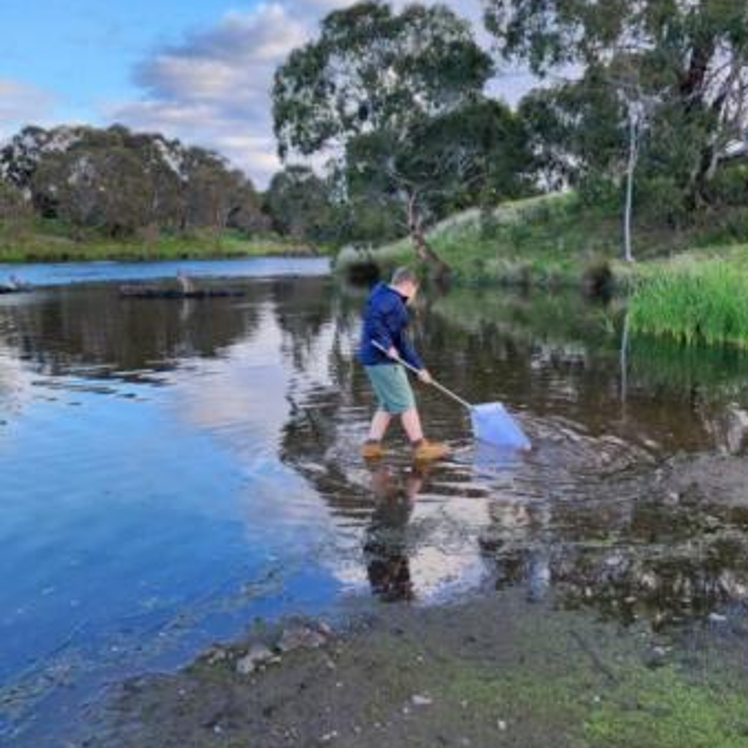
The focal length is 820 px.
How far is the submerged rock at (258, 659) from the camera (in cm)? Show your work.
Edge pixels: (236, 672), (271, 649)
Physical span: about 24.1 cm
Span in pixels = sqrt((271 - 236)^2 + (672 - 649)^2) = 42 px
Distance from the camera = focal length * physical span / span in pixels = 820 * 24.1 / 42 = 470.5 cm
